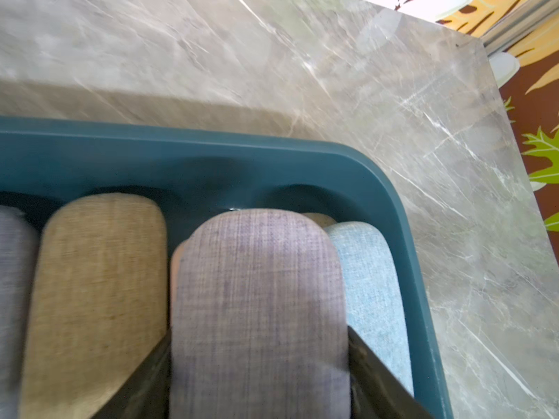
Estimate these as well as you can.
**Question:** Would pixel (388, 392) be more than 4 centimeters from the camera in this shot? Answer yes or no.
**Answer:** Yes.

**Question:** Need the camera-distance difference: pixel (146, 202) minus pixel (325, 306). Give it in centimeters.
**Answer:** Pixel (146, 202) sits 5.5 centimeters further back.

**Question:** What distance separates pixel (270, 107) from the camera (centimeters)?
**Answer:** That's 22.6 centimeters.

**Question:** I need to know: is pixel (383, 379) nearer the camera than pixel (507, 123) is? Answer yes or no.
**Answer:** Yes.

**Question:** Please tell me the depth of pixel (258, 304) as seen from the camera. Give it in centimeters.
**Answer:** 7.4 centimeters from the camera.

